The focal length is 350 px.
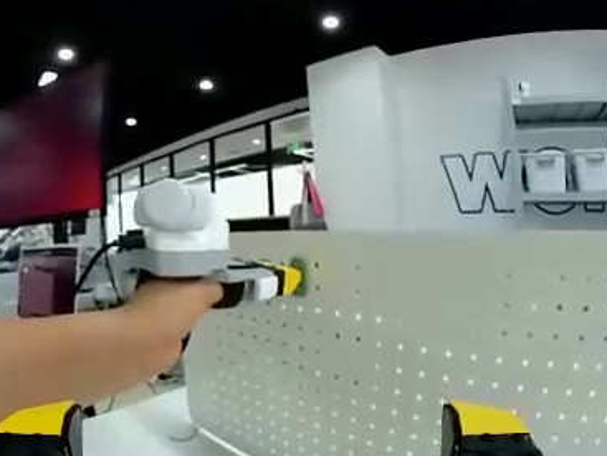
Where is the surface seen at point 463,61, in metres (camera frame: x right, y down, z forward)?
(1.327, -1.343, 2.393)

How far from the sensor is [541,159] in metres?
1.67

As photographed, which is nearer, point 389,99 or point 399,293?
point 399,293

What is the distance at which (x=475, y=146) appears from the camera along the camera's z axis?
2408 mm

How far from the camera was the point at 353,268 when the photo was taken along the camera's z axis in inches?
14.02

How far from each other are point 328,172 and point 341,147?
0.787 feet

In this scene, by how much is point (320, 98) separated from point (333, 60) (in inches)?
14.60

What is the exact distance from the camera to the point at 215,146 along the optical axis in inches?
189.12

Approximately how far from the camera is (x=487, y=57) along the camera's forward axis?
226.8cm

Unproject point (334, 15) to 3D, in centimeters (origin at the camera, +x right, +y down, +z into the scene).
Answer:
(27.7, -159.1, 227.0)

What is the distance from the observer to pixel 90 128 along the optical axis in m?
0.61

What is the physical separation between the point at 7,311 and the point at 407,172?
172.81 inches

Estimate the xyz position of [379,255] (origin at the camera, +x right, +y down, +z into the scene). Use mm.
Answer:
(75, 26, 338)

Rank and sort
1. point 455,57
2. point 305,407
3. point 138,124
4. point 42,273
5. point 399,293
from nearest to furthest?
1. point 399,293
2. point 305,407
3. point 42,273
4. point 455,57
5. point 138,124

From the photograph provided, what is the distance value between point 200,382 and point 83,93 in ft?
2.12

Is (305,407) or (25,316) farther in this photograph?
(25,316)

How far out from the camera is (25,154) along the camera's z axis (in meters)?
0.65

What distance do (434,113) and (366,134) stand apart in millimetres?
600

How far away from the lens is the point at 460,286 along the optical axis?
0.948 feet

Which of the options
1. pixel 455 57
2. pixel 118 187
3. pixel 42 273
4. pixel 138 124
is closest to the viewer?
pixel 42 273

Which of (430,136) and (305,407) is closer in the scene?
(305,407)

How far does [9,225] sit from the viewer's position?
26.51 inches

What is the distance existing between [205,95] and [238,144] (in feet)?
2.77
